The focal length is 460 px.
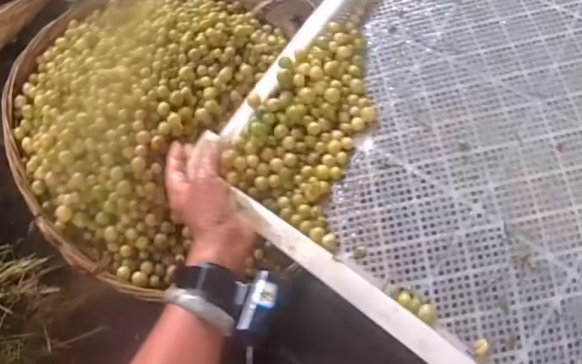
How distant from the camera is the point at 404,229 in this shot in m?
0.459

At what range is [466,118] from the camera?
1.581ft

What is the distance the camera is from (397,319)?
1.269 feet

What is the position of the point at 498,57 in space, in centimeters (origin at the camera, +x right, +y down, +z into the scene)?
(24.6, -15.2, 49.6)

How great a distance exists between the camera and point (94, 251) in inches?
21.21

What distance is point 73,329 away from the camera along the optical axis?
0.621 m

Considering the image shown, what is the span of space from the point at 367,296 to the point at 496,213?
0.516 ft

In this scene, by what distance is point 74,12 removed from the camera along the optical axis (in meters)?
0.667

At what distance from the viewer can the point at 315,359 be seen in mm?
739

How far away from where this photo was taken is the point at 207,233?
0.423 meters

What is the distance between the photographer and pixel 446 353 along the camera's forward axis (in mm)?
362

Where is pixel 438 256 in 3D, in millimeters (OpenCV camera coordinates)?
(146, 68, 434)

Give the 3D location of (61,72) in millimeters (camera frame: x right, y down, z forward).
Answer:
(-313, -164, 582)
